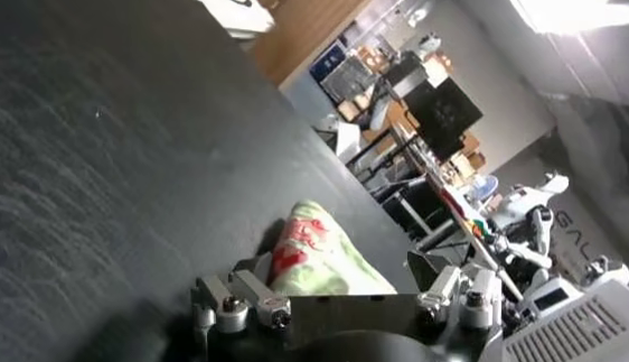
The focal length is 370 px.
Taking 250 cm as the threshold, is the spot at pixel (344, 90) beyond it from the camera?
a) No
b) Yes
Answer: b) Yes
